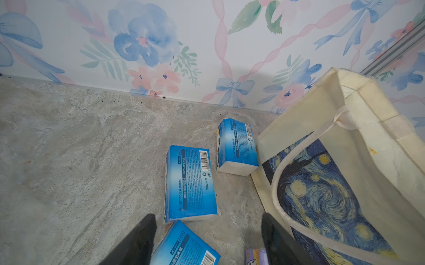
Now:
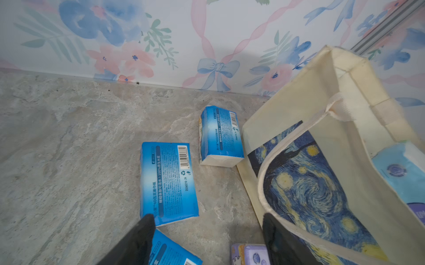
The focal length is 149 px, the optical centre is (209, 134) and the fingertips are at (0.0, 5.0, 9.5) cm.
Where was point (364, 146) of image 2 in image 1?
[369, 150]
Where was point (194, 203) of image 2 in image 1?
[213, 202]
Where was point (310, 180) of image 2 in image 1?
[323, 187]
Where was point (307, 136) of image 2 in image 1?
[318, 145]
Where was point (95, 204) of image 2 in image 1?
[127, 197]
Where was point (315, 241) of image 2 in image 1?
[328, 242]
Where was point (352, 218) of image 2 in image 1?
[366, 224]
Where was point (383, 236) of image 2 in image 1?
[395, 237]
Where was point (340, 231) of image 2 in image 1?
[355, 239]
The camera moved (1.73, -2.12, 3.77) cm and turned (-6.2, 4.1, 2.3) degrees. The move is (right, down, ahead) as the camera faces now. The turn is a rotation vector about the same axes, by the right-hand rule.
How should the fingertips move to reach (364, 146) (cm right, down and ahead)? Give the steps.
Same point in image 1: (369, 150)
Lens distortion: small, but non-square pixels can throw off triangulation
Depth by eye ≈ 15.7 cm
Right of the camera ≈ 16.4 cm
Down from the camera ≈ 1.1 cm
From the fingertips = (right, down, depth) - fingertips = (16.4, 1.1, 15.7) - (0.0, 5.0, 9.5) = (16.4, -3.9, 6.2) cm
If I closed now, would that point be between the fingertips? no
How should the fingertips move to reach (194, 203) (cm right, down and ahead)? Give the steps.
Same point in image 1: (213, 202)
Lens distortion: small
Without the rotation = (213, 202) rotated by (6.2, -4.1, -2.3) degrees = (205, 183)
Disparity in y = 183 - 203 = -20 px
Pixels from centre = 183 - 134 = 49 px
Depth = (focal length · move down - pixels from centre · move ahead) / disparity = (149 · (-2.12) - 49 · 3.77) / (-20) = (-315.88 - 184.73) / (-20) = -500.61 / (-20) = 25.0 cm
Right of the camera ≈ -2.5 cm
Down from the camera ≈ 10.9 cm
From the fingertips = (right, down, depth) - fingertips = (-2.5, 10.9, 25.0) - (0.0, 5.0, 9.5) = (-2.5, 5.9, 15.5) cm
If I closed now, would that point be between the fingertips? no
